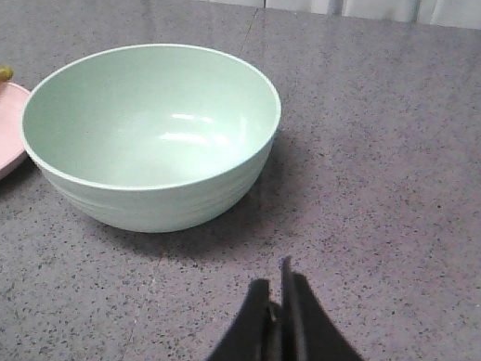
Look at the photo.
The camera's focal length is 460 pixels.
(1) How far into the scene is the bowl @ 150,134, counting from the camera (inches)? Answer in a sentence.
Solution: Looking through the camera, the bowl @ 150,134 is about 17.8 in away.
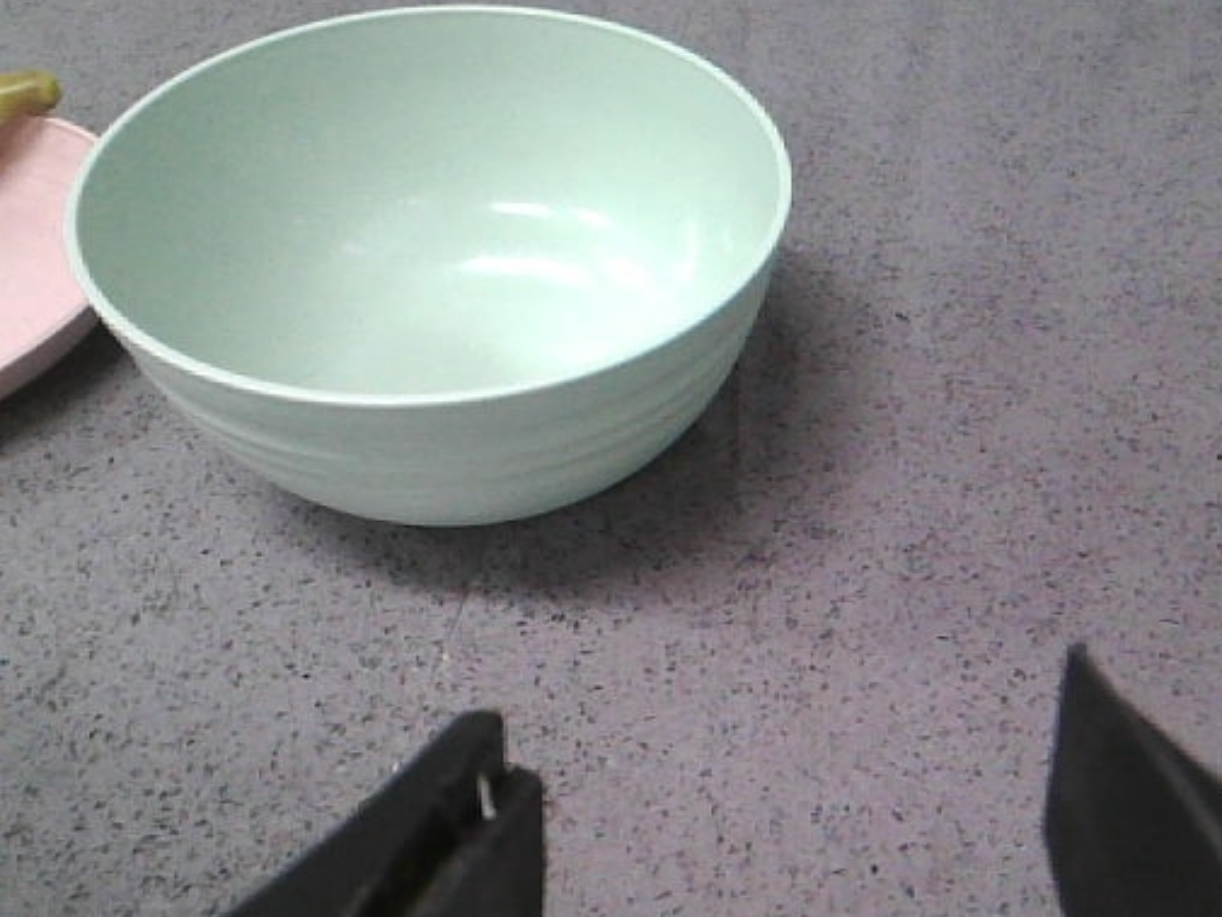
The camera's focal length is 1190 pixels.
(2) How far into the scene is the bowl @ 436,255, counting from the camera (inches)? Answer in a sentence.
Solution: Looking through the camera, the bowl @ 436,255 is about 17.1 in away.
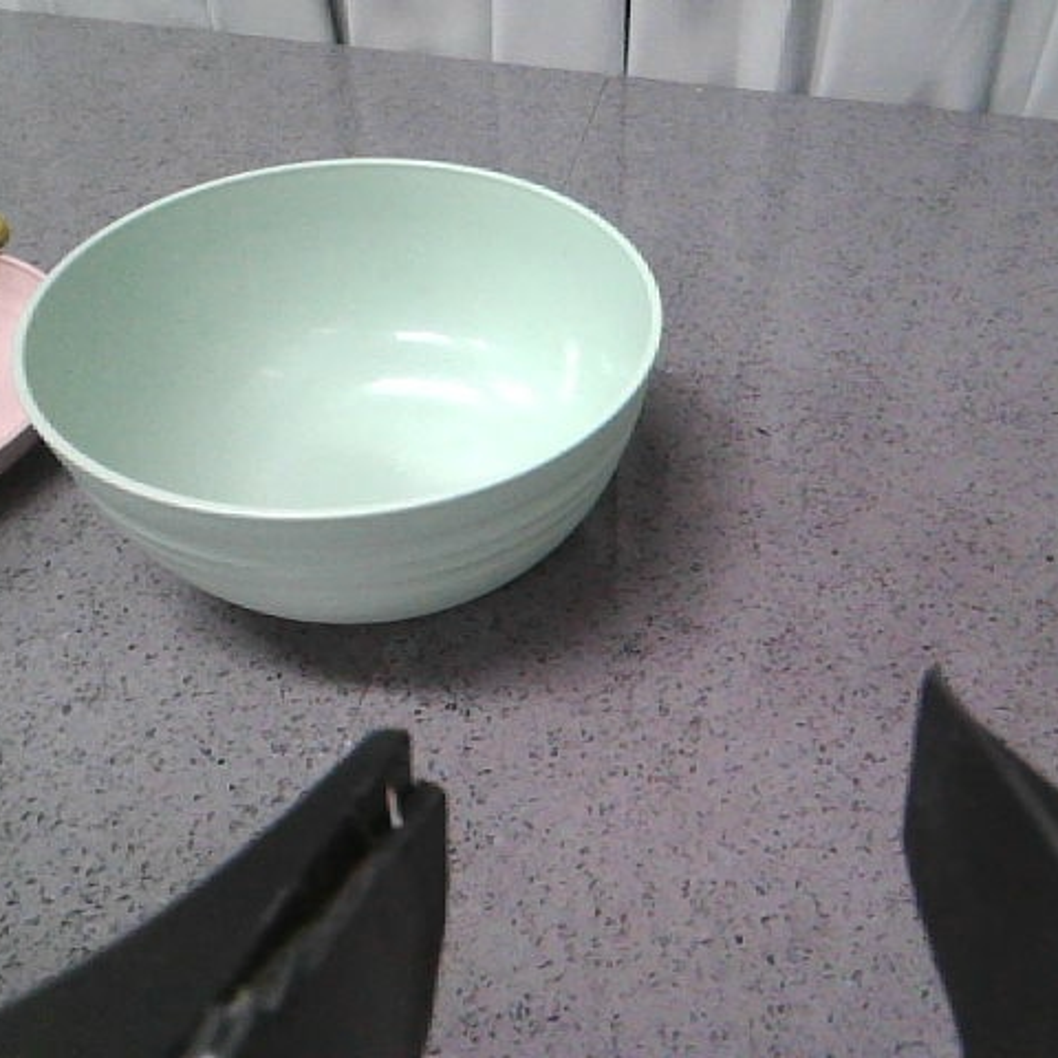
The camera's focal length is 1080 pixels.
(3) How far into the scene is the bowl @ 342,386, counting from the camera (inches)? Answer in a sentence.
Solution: Looking through the camera, the bowl @ 342,386 is about 17.3 in away.
